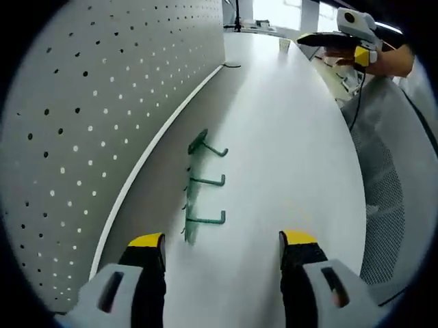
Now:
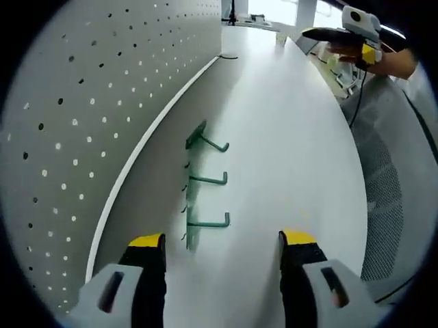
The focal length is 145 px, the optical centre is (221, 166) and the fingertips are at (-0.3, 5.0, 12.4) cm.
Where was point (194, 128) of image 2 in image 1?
[196, 135]
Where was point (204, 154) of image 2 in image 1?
[205, 158]
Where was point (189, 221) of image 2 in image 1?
[188, 217]
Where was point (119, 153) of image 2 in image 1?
[128, 157]
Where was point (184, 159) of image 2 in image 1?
[186, 163]
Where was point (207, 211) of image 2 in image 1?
[206, 209]
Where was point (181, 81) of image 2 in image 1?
[185, 92]
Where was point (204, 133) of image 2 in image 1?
[206, 140]
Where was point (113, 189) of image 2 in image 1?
[121, 192]
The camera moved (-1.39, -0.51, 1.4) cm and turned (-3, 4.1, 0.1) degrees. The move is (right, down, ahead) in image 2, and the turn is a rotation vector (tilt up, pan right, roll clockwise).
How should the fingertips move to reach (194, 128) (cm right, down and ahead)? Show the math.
Same point in image 1: (196, 135)
Lens distortion: small
Corrected for the turn = (196, 135) rotated by (3, -4.1, -0.1) degrees = (185, 126)
Parallax in x = 185 - 194 = -9 px, too small to triangulate
Depth by eye: about 19.4 cm
Right of the camera: about -3.8 cm
Down from the camera: about -5.3 cm
Offset = (right, down, depth) - fingertips = (-3.8, -5.3, 19.4) - (-0.3, 5.0, 12.4) = (-3.5, -10.3, 7.0) cm
Is that point where the fingertips would close? no
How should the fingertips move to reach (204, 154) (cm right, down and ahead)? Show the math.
Same point in image 1: (205, 158)
Lens distortion: small
Corrected for the turn = (205, 158) rotated by (3, -4.1, -0.1) degrees = (194, 150)
Parallax in x = 194 - 204 = -10 px
Pixels from centre = 194 - 221 = -27 px
Depth = (focal length * move right - pixels from centre * move ahead) / parallax = (145 * (-1.39) - (-27) * 1.4) / (-10) = (-201.55 - (-37.8)) / (-10) = -163.75 / (-10) = 16.4 cm
Right of the camera = (x - centre x) * depth / focal length = (204 - 221) * 16.4 / 145 = -1.9 cm
Down from the camera = (y - centre y) * depth / focal length = (154 - 166) * 16.4 / 145 = -1.4 cm
Offset = (right, down, depth) - fingertips = (-1.9, -1.4, 16.4) - (-0.3, 5.0, 12.4) = (-1.6, -6.4, 4.0) cm
Is that point where the fingertips would close? no
